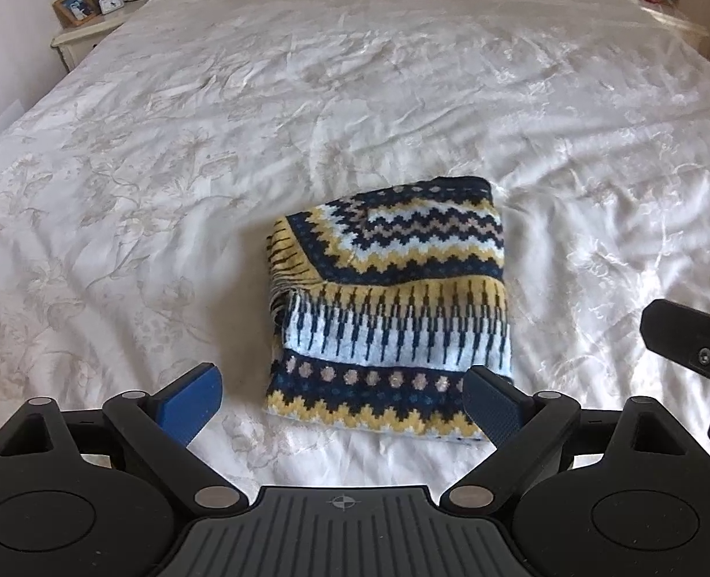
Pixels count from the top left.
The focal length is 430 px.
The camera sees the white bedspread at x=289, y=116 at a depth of 21.3 inches.
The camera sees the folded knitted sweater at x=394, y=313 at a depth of 12.9 inches.
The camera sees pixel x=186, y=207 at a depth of 17.2 inches.
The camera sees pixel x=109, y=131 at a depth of 20.9 inches.
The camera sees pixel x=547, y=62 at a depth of 25.9 inches.
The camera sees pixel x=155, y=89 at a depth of 23.5 inches.
